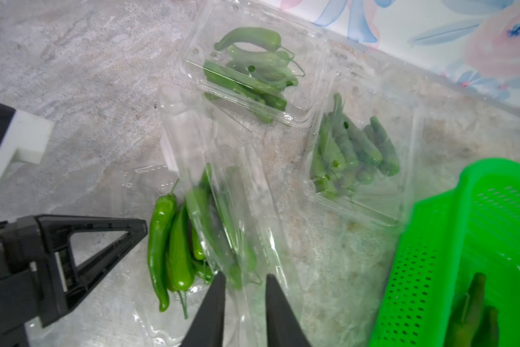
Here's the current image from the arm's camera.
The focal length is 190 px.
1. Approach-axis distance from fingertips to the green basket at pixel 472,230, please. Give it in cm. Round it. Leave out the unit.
16
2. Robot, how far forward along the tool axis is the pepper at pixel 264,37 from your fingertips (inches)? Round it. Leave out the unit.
10
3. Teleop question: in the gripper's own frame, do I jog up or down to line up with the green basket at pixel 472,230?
down
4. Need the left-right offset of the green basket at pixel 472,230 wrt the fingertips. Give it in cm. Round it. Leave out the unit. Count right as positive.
33
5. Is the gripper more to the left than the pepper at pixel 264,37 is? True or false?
True
